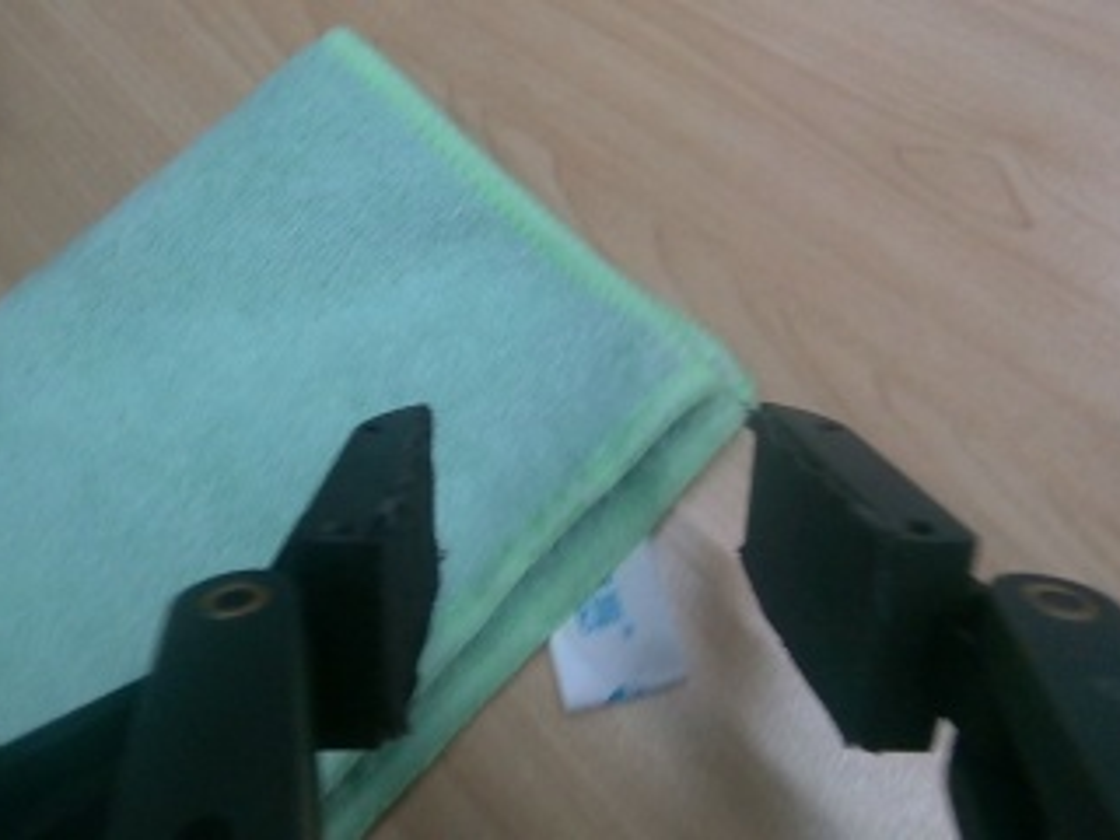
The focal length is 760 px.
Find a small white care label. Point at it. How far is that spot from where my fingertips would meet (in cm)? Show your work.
Where the fingertips would meet: at (587, 463), depth ≈ 11.2 cm
Small white care label: at (614, 649), depth ≈ 12.5 cm
Forward = object depth − fingertip depth = 12.5 − 11.2 = 1.3 cm
Right of the fingertips ≈ 0.5 cm
Down from the fingertips ≈ 3.1 cm
Distance = √(forward² + right² + down²) = √(1.3² + 0.5² + 3.1²) = 3.4 cm
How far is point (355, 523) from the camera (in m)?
0.07
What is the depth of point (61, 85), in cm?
19.6
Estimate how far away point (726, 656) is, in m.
0.12
